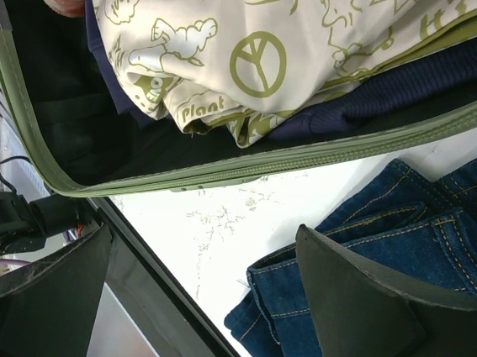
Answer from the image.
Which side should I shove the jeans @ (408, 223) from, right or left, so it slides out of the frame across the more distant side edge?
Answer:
Right
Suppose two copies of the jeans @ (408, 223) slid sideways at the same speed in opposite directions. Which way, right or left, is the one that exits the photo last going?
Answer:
Left
